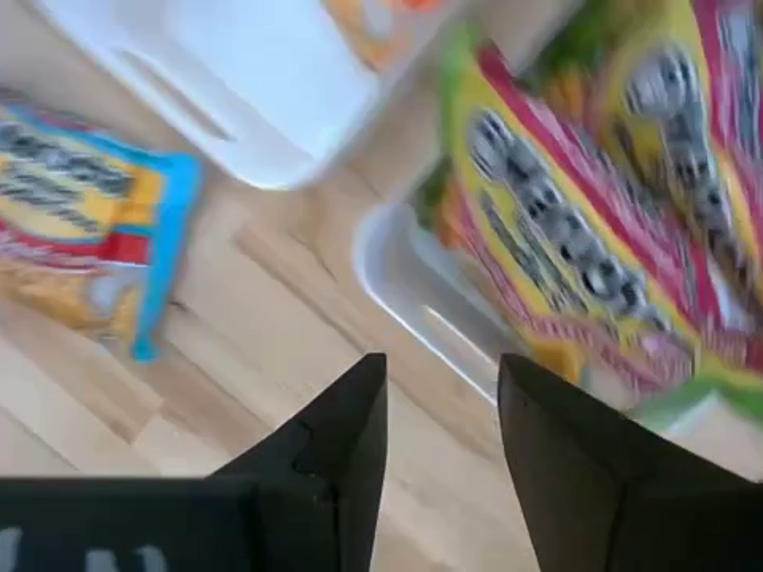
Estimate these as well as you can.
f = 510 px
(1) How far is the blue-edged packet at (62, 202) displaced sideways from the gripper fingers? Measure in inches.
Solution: It comes to 7.0 in left.
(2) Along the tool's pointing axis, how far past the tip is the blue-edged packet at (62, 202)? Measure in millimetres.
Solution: It's 160 mm.
